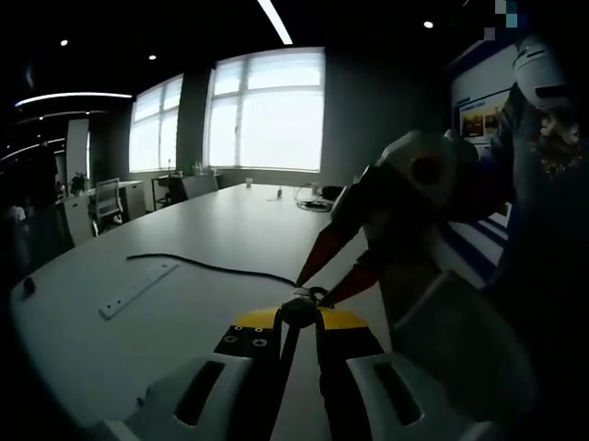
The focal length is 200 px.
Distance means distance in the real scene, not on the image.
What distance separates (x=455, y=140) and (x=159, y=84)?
513.2 cm

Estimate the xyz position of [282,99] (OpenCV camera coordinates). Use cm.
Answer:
(-21.6, -167.1, 227.2)

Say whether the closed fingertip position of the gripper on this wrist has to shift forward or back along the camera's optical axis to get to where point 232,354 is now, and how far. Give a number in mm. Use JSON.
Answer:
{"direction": "back", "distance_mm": 51}

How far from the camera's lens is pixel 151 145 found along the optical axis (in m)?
3.131

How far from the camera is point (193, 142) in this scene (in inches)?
109.65

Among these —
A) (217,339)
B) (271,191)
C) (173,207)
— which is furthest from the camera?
(271,191)

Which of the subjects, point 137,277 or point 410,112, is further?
point 410,112

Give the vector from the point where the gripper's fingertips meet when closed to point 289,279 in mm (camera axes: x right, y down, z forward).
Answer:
(-26, 91, 379)

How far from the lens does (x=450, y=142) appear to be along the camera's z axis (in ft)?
0.403

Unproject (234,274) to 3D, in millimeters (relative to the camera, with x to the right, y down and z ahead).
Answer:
(-173, 141, 498)

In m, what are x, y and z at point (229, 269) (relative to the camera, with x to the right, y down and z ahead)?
(-0.192, 0.133, 0.516)

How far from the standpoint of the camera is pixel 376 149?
2.061 m

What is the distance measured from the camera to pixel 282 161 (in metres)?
2.520

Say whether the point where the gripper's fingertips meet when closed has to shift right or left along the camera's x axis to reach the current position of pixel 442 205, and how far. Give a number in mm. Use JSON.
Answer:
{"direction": "right", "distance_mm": 122}

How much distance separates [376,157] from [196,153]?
2.769 meters

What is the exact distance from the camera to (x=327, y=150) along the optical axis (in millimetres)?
2241

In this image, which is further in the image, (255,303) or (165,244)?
(165,244)

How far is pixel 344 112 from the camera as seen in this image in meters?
2.044

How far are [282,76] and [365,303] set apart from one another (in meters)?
2.862

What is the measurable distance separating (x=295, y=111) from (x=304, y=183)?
3.220 ft

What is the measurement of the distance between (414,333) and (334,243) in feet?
0.904

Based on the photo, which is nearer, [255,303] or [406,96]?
[255,303]

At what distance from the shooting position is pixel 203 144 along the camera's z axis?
2734 mm

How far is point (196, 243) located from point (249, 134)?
2.337 meters

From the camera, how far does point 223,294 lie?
1.355ft

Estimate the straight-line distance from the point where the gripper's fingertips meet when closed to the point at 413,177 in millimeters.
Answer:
138

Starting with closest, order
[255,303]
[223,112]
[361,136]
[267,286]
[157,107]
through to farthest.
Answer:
1. [255,303]
2. [267,286]
3. [361,136]
4. [223,112]
5. [157,107]
